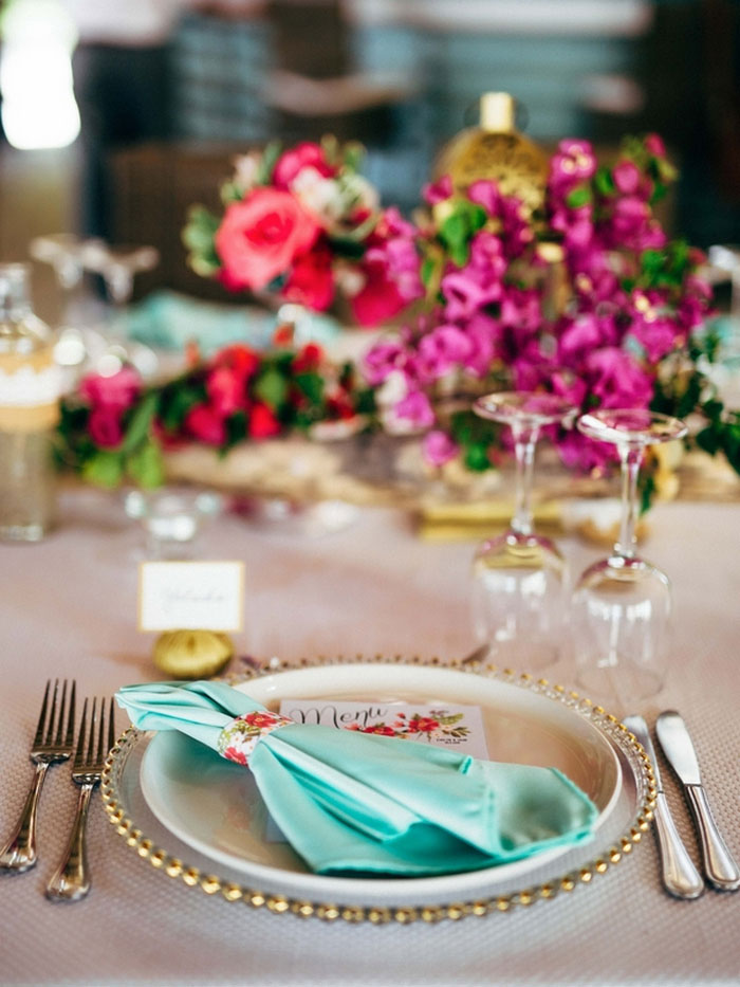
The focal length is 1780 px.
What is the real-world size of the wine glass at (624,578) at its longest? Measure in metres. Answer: 0.208
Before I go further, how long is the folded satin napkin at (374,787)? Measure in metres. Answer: 0.281
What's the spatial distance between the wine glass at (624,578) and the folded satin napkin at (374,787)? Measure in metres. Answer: 0.306
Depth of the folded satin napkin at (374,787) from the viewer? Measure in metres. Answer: 1.018
